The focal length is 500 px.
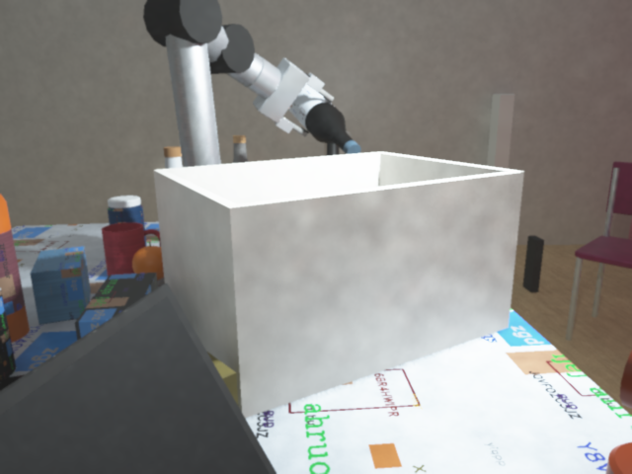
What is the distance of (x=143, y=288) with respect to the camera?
615 mm

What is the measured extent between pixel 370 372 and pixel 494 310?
0.208m

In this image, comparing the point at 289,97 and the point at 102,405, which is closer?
the point at 102,405

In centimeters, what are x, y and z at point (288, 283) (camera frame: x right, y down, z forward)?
(-2.7, 4.7, 49.8)

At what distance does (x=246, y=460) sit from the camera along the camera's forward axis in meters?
0.383

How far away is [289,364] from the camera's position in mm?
521

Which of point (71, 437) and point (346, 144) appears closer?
point (71, 437)

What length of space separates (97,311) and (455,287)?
0.425 metres

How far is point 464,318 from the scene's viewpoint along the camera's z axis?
0.647m

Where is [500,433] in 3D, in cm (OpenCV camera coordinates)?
(17.8, 19.0, 48.1)

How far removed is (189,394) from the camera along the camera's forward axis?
1.173 feet

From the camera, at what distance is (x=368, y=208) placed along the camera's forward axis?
52.7 cm

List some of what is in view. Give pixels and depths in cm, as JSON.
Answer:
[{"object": "bottle", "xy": [323, 120], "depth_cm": 100.3}, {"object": "box", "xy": [60, 284], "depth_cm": 72.3}, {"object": "mug", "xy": [123, 245], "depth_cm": 89.8}]

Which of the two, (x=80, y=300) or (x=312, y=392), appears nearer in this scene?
(x=312, y=392)

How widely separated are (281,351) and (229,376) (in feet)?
0.243

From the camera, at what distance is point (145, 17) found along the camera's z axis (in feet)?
2.447

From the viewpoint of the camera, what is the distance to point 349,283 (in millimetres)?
537

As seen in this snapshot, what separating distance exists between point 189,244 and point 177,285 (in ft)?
0.361
